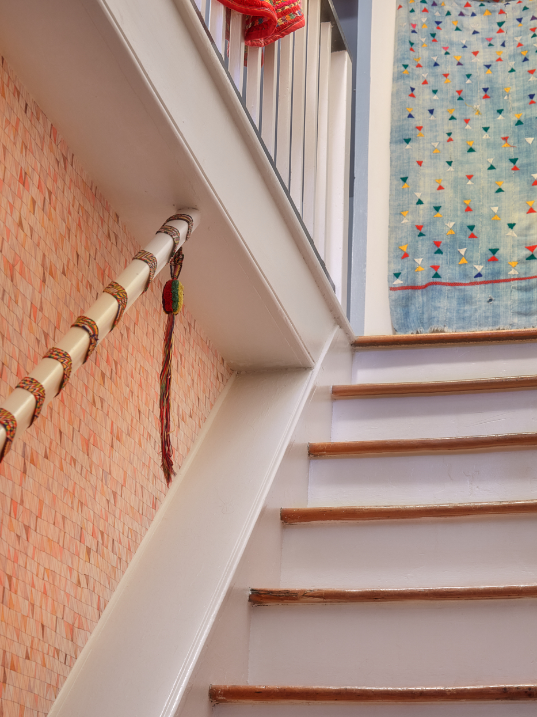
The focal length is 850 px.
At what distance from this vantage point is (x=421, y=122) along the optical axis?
3.04m

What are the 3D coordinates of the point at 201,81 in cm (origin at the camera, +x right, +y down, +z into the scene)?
(-10, -41, 129)

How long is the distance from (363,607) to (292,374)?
0.59 m

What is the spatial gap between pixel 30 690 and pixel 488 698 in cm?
63

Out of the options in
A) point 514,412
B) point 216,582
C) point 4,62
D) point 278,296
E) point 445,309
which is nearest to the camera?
point 4,62

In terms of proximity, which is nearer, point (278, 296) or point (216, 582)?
point (216, 582)

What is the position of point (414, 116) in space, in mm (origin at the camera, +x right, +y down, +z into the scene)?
(513, -854, 3049)

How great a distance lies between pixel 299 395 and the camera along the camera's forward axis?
179 cm

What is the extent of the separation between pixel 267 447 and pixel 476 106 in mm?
1835

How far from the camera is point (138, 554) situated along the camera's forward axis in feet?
4.58

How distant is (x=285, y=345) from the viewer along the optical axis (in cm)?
176

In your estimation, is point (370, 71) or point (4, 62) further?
point (370, 71)

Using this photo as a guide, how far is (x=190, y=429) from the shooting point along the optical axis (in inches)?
65.0

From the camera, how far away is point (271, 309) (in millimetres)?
1618

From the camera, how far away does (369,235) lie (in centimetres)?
302

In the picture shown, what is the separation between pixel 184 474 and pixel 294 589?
316 mm

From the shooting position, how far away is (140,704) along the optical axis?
1.11m

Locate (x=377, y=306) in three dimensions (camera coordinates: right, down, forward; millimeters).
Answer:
(373, -179, 2945)

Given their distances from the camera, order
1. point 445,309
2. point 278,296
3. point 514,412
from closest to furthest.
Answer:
point 278,296 → point 514,412 → point 445,309

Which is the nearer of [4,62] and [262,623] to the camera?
[4,62]

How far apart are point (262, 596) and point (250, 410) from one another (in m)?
0.43

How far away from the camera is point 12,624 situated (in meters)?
1.03

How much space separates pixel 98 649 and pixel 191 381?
58cm
